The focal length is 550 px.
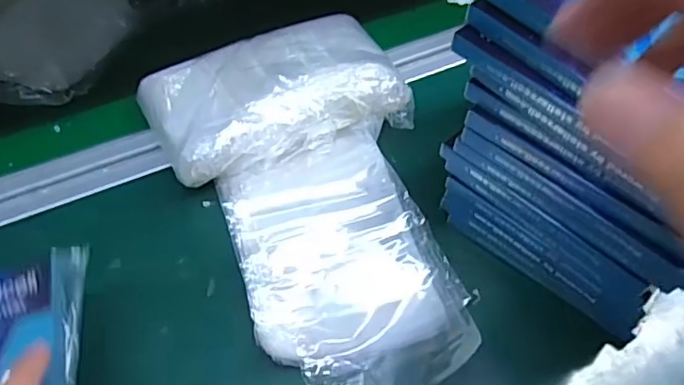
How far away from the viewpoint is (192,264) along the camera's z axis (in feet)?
1.186

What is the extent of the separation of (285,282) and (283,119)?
0.370 feet

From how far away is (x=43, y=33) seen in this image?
0.425 metres

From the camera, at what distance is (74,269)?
0.963 ft

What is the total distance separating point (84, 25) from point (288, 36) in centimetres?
16.4

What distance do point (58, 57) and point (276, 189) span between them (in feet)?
0.657

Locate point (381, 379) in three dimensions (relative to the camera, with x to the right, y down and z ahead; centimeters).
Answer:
(2.2, 10.6, 31.2)

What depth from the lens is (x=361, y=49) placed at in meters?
0.432

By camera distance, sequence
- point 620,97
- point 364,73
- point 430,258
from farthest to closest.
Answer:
point 364,73 → point 430,258 → point 620,97

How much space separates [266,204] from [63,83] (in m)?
0.181

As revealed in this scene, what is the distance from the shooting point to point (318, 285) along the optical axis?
0.348m

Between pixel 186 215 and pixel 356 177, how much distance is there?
0.123 meters

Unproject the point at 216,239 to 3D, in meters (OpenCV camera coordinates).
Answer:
(-0.085, 0.032, 0.371)

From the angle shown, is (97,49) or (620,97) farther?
(97,49)

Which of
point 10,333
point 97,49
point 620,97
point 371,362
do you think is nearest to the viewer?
point 620,97

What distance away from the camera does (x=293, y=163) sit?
0.388 meters

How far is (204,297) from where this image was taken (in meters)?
0.350

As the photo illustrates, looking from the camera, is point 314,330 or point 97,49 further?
point 97,49

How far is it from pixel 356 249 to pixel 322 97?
111mm

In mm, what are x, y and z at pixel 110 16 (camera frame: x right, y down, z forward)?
(-190, -145, 453)

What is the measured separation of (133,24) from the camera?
1.560 feet

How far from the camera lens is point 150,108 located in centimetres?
41.1

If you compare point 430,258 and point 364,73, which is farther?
point 364,73
